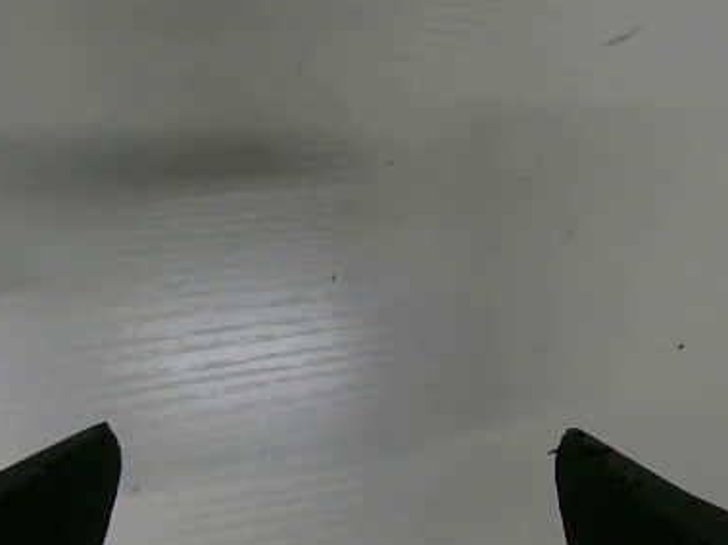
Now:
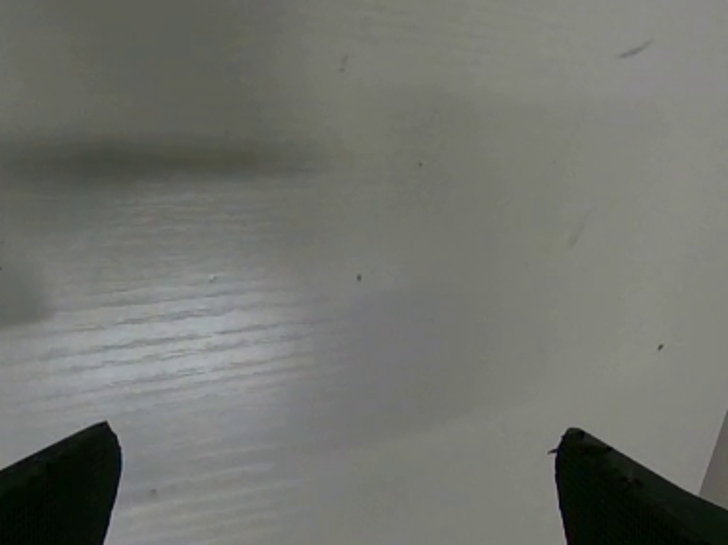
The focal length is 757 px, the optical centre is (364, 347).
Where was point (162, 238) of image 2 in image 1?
[125, 243]
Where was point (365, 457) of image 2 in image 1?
[356, 459]
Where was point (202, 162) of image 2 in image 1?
[160, 167]
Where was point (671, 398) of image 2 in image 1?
[700, 401]
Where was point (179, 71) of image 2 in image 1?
[130, 81]
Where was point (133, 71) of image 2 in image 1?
[84, 83]
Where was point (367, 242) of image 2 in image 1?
[340, 243]
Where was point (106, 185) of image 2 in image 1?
[66, 192]
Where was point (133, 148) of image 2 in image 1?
[90, 157]
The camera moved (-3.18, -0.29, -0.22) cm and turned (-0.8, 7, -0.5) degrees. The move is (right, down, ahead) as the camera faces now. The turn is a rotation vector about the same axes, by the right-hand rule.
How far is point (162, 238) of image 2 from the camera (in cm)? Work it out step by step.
Same point in image 1: (125, 243)
Lens distortion: small
Without the rotation = (125, 243) rotated by (0.8, -7, 0.5) degrees = (19, 224)
Parallax in x = 19 − 162 = -143 px
Pixels from centre = 19 − 364 = -345 px
Depth = (focal length × move right − pixels from centre × move ahead) ÷ parallax = (757 × (-3.18) − (-345) × (-0.22)) ÷ (-143) = (-2407.26 − 75.9) ÷ (-143) = -2483.16 ÷ (-143) = 17.4 cm
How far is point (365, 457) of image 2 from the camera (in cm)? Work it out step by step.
Same point in image 1: (356, 459)
Lens distortion: small
Without the rotation = (356, 459) rotated by (0.8, -7, 0.5) degrees = (262, 449)
Parallax in x = 262 − 365 = -103 px
Pixels from centre = 262 − 364 = -102 px
Depth = (focal length × move right − pixels from centre × move ahead) ÷ parallax = (757 × (-3.18) − (-102) × (-0.22)) ÷ (-103) = (-2407.26 − 22.44) ÷ (-103) = -2429.7 ÷ (-103) = 23.6 cm
